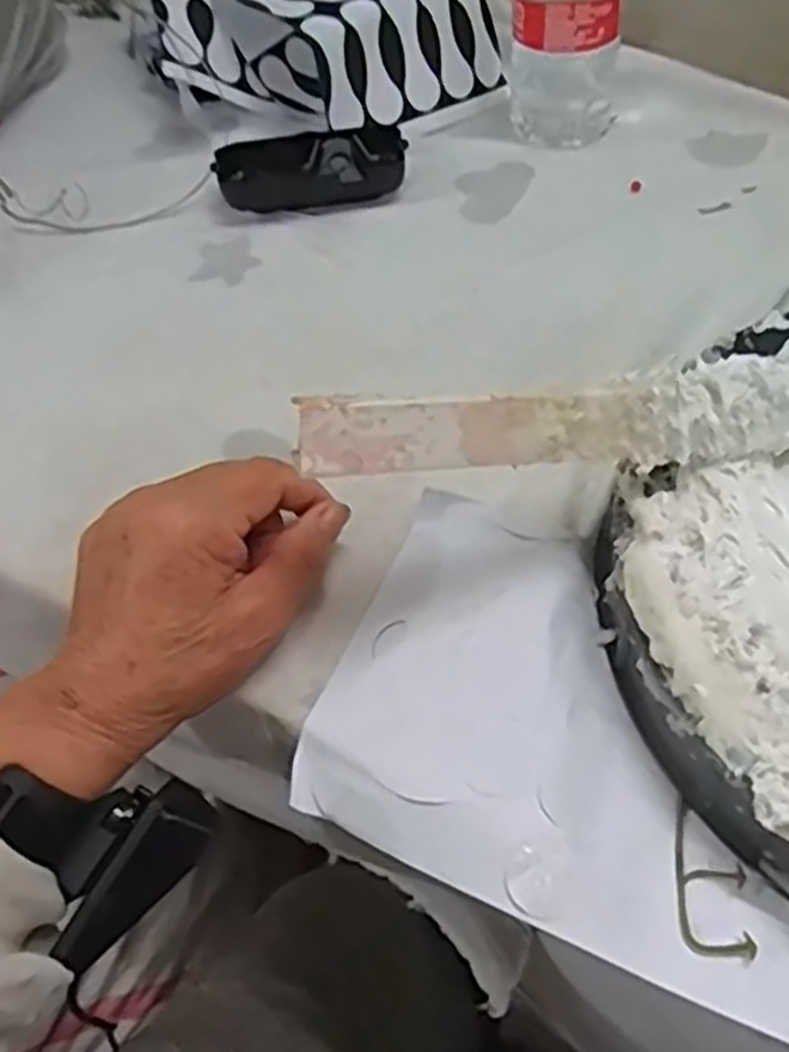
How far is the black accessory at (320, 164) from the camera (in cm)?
52.5
